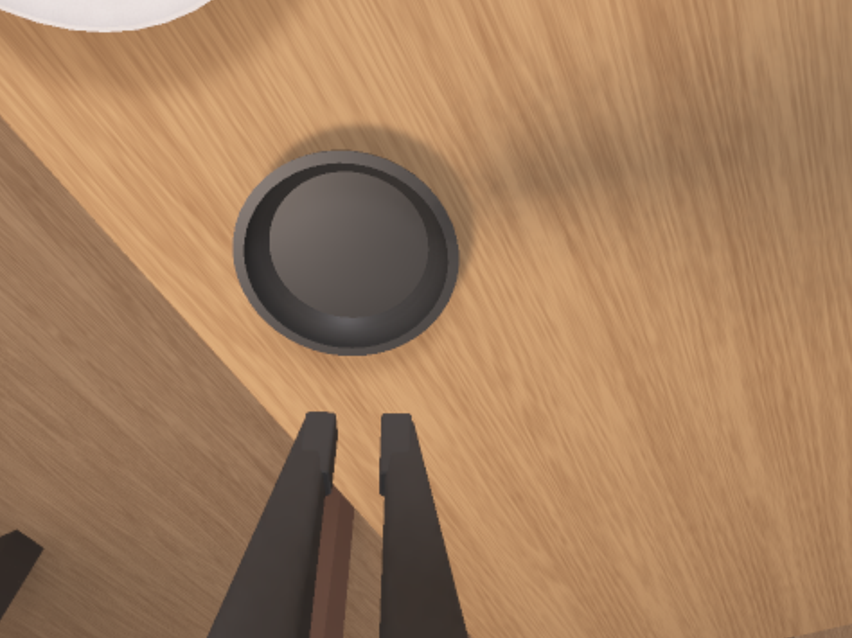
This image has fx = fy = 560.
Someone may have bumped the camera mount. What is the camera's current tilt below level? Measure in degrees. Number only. 58
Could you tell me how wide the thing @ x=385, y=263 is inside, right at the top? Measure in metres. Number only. 0.08
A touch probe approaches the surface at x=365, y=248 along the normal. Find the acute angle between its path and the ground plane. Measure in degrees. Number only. 90
